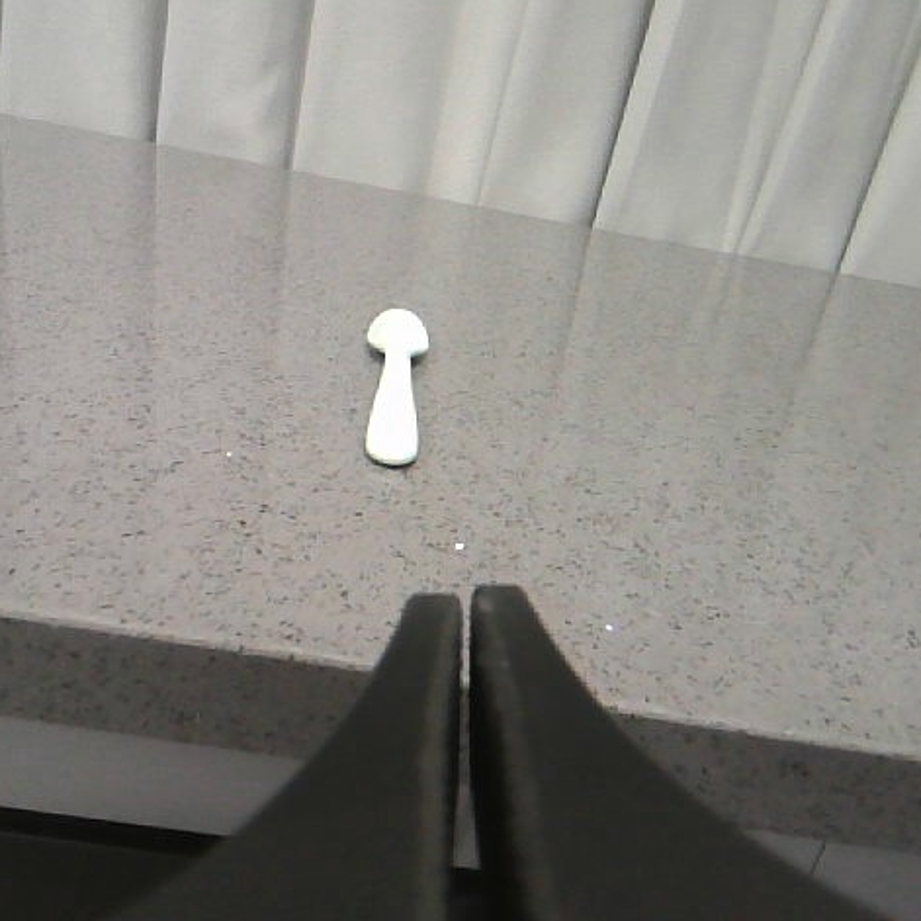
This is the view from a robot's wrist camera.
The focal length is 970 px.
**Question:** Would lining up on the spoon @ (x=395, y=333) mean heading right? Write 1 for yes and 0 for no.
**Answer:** 0

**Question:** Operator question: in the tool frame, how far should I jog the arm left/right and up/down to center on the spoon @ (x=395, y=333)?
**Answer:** left 25 mm, then down 75 mm

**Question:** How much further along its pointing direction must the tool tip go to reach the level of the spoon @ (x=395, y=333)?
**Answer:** 379 mm

